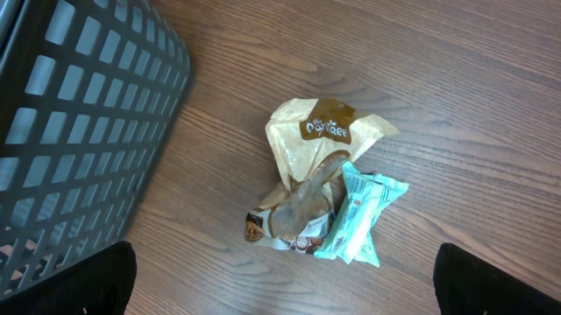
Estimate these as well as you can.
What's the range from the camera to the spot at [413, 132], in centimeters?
That's 36.6 cm.
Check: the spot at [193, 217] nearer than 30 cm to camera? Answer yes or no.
no
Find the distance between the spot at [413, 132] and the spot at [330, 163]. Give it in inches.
approx 5.1 in
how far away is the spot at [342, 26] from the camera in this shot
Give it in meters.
I'd say 0.377 m.
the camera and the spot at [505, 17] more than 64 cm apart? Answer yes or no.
no
